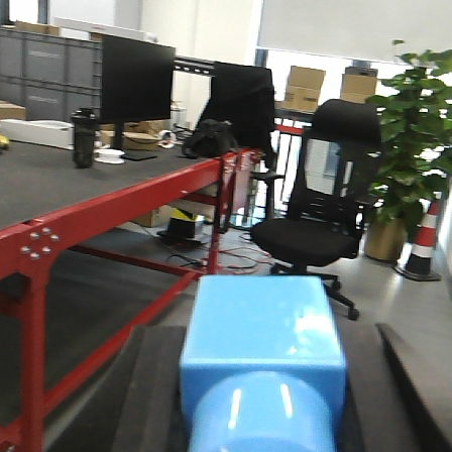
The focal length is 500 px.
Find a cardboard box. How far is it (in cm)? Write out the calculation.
Position in the image: (304, 80)
Edge pixels: (298, 110), (308, 68)
Apparent size = √((308 - 298)² + (110 - 68)²) = 43 px
Actual size ≈ 26.8 cm
Distance from the camera = focal length × actual size / apparent size = 500 × 26.8 / 43 = 311.6 cm
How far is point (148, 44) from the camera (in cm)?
197.6
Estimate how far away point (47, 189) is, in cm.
144.5
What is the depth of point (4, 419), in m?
1.54
